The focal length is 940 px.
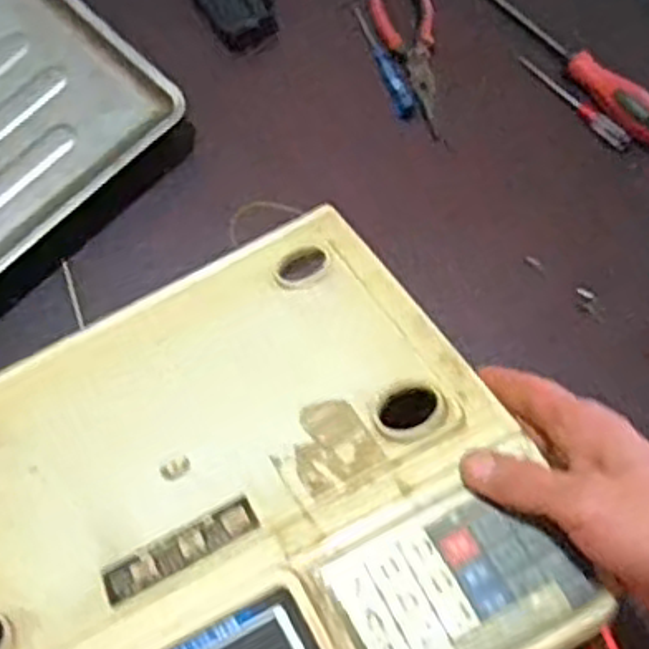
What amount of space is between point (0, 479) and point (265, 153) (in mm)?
353

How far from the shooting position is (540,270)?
72.7 centimetres

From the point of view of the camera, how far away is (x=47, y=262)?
728mm

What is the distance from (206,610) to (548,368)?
1.248 feet

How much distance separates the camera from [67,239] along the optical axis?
28.82 inches

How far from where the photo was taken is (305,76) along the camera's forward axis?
785 millimetres

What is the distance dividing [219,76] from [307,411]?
389mm

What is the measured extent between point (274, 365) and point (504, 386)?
0.434 ft

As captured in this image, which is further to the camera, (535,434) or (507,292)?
(507,292)

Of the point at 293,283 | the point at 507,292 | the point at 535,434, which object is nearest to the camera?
the point at 535,434

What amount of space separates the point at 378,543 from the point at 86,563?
0.150 meters

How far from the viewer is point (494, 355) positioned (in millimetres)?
720

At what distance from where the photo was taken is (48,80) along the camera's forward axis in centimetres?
75.5

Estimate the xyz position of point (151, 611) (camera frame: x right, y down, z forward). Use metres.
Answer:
(-0.080, 0.135, 0.435)

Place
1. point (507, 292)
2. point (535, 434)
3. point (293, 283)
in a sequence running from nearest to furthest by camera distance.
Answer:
point (535, 434) → point (293, 283) → point (507, 292)

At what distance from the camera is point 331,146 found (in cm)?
76.5

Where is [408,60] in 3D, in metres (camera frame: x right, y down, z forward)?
(0.070, -0.216, 0.782)

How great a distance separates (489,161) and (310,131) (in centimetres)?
14.6

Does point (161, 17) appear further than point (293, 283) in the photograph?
Yes

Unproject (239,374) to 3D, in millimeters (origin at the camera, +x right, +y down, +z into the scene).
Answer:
(-48, 29, 536)

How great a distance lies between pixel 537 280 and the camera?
0.727 metres

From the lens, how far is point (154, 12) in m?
0.800
